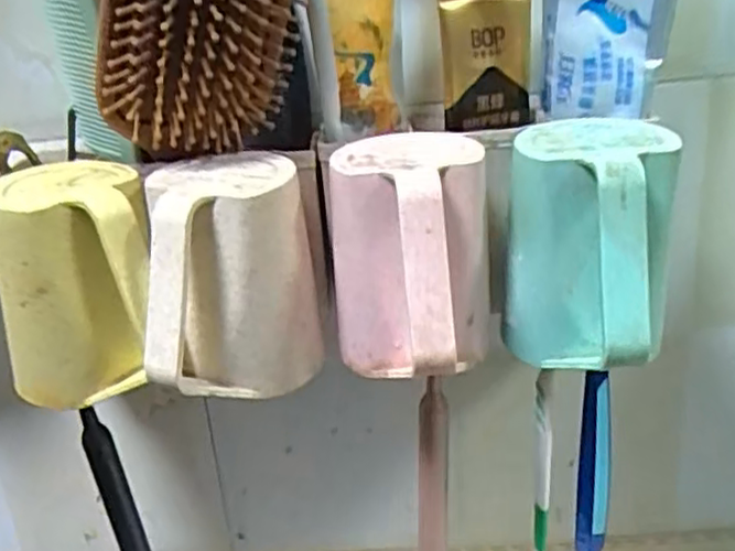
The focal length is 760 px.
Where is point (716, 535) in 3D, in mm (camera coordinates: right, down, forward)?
(235, 175, 526)

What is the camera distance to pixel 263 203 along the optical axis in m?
0.311

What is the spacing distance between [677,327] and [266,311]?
0.255 meters

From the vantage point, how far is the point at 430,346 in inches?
11.99

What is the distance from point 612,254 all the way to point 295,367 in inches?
5.66

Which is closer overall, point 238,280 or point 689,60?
point 238,280

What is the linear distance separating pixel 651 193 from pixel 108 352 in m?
0.242

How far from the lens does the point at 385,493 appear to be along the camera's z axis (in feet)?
1.640

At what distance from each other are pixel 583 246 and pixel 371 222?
0.292 feet

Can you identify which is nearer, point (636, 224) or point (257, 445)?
point (636, 224)

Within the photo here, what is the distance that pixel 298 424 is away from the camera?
477 mm

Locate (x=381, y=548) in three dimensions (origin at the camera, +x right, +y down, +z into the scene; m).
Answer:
(0.010, 0.188, 0.523)

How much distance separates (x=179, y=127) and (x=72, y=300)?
0.089m

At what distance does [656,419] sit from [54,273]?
1.215 feet

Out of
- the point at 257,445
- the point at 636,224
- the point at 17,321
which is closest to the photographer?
the point at 636,224

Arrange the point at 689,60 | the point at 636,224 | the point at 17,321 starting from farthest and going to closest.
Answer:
the point at 689,60 > the point at 17,321 > the point at 636,224

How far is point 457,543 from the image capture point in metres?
0.532

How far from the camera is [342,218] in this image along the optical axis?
317mm

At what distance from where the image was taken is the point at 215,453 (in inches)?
19.26

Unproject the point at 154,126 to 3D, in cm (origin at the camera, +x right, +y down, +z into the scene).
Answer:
(-9.5, -6.6, 33.3)

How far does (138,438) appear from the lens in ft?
1.572

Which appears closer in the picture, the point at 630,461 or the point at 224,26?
the point at 224,26

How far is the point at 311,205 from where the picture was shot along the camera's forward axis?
371mm
